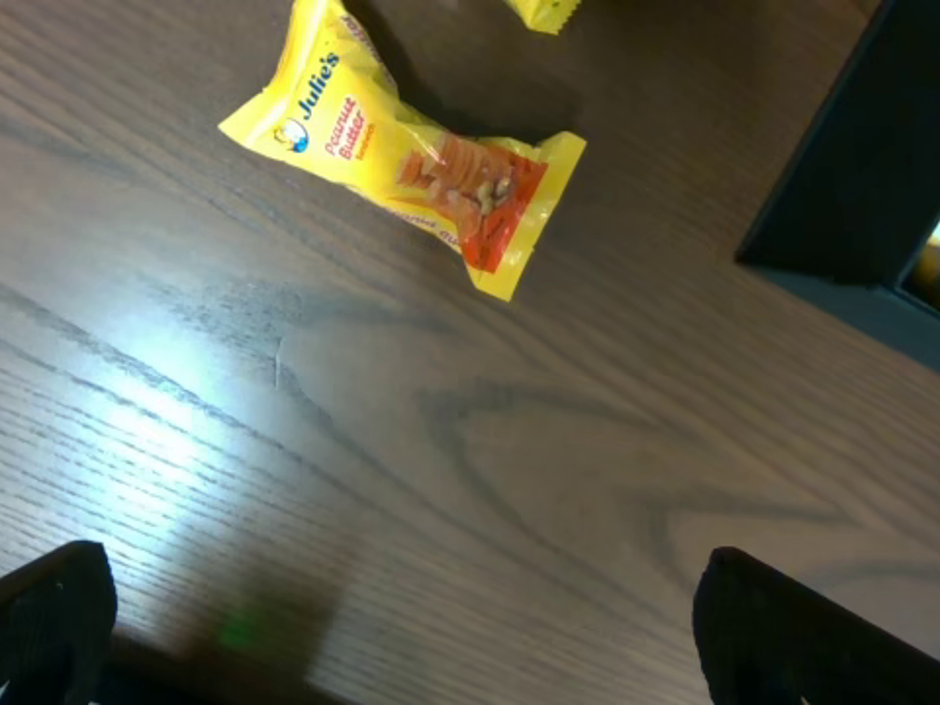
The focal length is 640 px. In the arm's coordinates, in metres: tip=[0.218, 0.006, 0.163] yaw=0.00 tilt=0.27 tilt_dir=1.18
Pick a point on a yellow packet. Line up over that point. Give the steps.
Yellow packet: at (476, 188)
Spot straight below the gripper: (354, 350)
Error right in the picture ≈ 0.042 m
Error up in the picture ≈ 0.064 m
Picture right, in the arm's axes = (cos(yaw), sin(yaw)) = (cos(0.00), sin(0.00)) = (1.000, 0.000)
Picture up, in the arm's axes = (-sin(yaw), cos(yaw)) = (0.000, 1.000)
Move = error right × picture right + error up × picture up = 0.042 × (1.000, 0.000) + 0.064 × (0.000, 1.000) = (0.042, 0.064) m
Target = tip + move = (0.218, 0.006) + (0.042, 0.064) = (0.260, 0.070) m
Length of the move = √(0.042² + 0.064²) = 0.077 m
Lined up to begin with (within 0.02 m)? 0.077 ≥ 0.02, so no
